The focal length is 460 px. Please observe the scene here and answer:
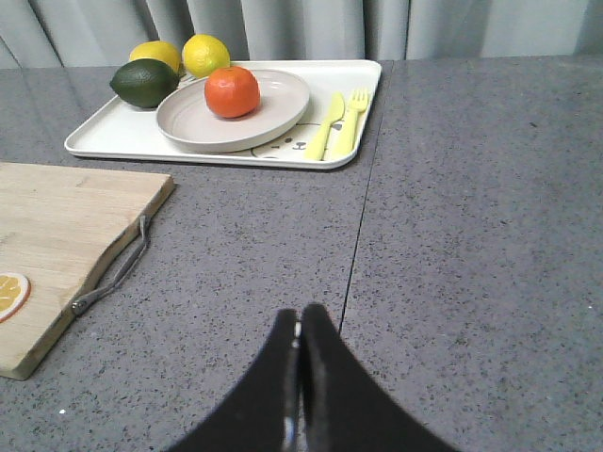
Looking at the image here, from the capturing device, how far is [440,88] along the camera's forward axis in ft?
2.007

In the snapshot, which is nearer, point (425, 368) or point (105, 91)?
point (425, 368)

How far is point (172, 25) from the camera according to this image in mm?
767

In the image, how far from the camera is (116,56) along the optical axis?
81.5 centimetres

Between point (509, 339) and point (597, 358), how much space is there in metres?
0.053

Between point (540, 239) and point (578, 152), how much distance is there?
0.144m

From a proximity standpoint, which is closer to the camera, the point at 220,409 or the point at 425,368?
the point at 220,409

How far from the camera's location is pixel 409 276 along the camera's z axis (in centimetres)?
37.5

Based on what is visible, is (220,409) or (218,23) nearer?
(220,409)

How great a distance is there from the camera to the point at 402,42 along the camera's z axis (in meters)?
0.691

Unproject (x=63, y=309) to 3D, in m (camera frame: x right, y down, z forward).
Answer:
(-0.186, 0.075, 0.371)

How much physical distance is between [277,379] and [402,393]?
0.814 feet

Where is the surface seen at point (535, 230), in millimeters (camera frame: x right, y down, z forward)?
(201, 13, 397)

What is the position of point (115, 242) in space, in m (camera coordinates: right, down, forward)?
(-0.169, 0.025, 0.430)

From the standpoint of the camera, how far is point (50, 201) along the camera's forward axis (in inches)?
19.27

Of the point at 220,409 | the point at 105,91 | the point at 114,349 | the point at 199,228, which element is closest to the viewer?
the point at 220,409

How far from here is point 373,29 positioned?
69.8 centimetres

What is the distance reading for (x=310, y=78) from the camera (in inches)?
26.63

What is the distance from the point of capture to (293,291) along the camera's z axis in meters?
0.376

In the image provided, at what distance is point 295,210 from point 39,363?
0.247m

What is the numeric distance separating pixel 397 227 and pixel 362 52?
39.8 centimetres

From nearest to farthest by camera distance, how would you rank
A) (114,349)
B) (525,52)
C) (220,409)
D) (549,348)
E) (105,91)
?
1. (220,409)
2. (549,348)
3. (114,349)
4. (525,52)
5. (105,91)

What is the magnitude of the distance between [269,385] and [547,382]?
0.282 metres
